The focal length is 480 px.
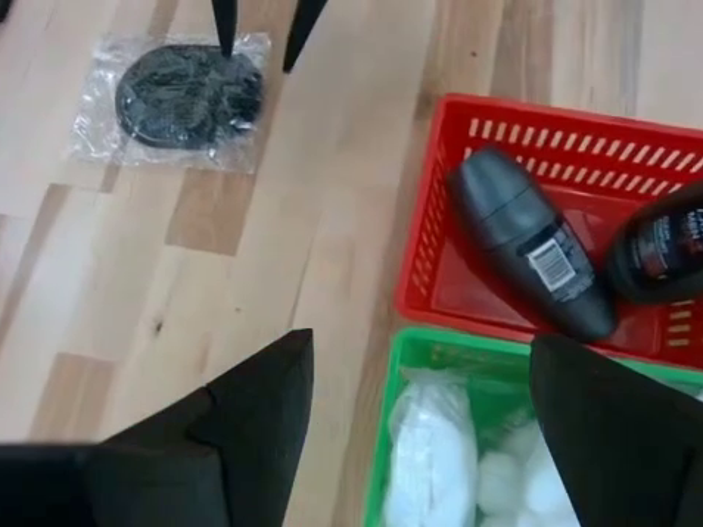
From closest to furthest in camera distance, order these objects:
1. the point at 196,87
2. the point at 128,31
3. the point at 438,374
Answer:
the point at 438,374 < the point at 196,87 < the point at 128,31

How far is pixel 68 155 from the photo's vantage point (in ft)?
1.038

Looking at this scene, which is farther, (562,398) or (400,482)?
(400,482)

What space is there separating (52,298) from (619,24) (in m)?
0.389

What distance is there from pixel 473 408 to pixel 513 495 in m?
0.052

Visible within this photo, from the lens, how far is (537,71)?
29.1 centimetres

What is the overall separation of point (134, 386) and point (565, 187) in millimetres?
269

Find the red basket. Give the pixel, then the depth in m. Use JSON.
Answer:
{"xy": [612, 178], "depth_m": 0.250}

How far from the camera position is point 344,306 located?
10.61 inches

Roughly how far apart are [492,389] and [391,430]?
0.297ft

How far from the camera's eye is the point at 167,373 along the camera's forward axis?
0.273m

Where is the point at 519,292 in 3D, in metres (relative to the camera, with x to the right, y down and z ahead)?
(0.087, 0.015, 0.241)

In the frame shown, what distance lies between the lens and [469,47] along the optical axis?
0.300 m

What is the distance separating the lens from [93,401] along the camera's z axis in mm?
274

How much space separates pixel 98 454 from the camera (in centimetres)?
3.8

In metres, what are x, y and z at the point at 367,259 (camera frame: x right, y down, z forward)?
(0.010, -0.002, 0.275)

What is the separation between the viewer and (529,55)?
0.294 metres

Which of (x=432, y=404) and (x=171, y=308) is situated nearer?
(x=432, y=404)
